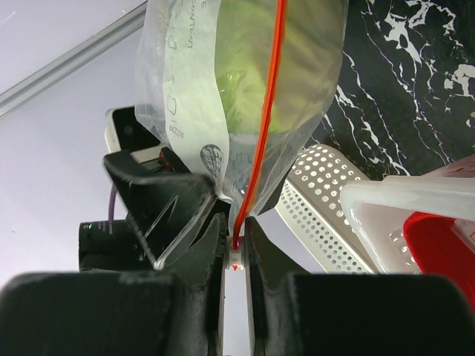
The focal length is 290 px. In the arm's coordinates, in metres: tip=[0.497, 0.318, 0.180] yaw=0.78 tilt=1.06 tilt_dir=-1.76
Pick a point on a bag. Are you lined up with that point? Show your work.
Bag: pixel (203, 64)
Where the gripper would land if lowered straight down: (473, 55)
Error right in the image ≈ -0.065 m
Error up in the image ≈ 0.030 m, after correcting for the viewing angle (in raw pixels, the point is below the landing spot)
Image right, in the arm's axes = (cos(yaw), sin(yaw)) = (cos(0.78), sin(0.78)) = (0.711, 0.703)
Image up, in the arm's axes = (-sin(yaw), cos(yaw)) = (-0.703, 0.711)
Move = error right × image right + error up × image up = -0.065 × (0.711, 0.703) + 0.030 × (-0.703, 0.711) = (-0.067, -0.024) m
Goal = tip + move = (0.497, 0.318) + (-0.067, -0.024) = (0.430, 0.294) m
Length of the move = √((-0.067)² + (-0.024)²) = 0.071 m
Lined up (within 0.02 m)? 0.071 ≥ 0.02, so no
